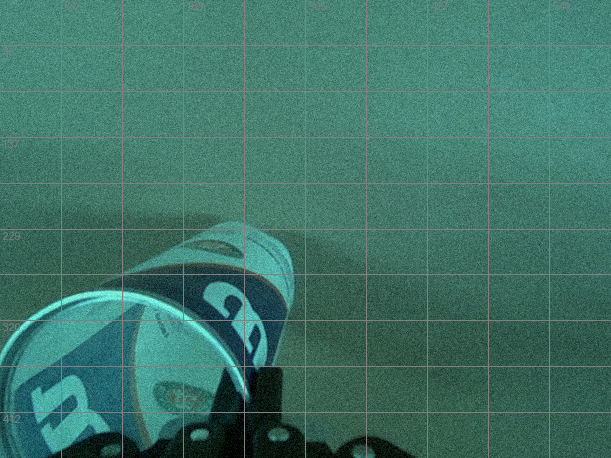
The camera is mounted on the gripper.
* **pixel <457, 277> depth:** 38.9 centimetres
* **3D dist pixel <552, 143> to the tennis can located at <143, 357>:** 31.7 centimetres
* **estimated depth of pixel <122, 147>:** 35.3 centimetres
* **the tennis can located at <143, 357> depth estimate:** 20.0 centimetres
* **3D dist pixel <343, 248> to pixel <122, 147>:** 17.4 centimetres
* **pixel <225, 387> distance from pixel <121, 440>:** 3.7 centimetres
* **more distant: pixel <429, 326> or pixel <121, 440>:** Pixel <429, 326>
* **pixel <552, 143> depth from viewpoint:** 37.2 centimetres
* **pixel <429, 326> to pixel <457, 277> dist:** 4.4 centimetres
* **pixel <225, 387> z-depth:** 14.7 centimetres
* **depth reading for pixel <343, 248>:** 37.9 centimetres
